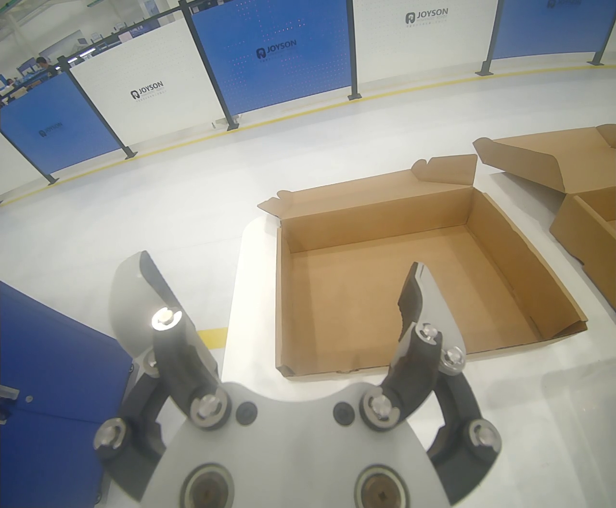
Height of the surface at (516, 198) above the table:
0.0 cm
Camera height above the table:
31.2 cm
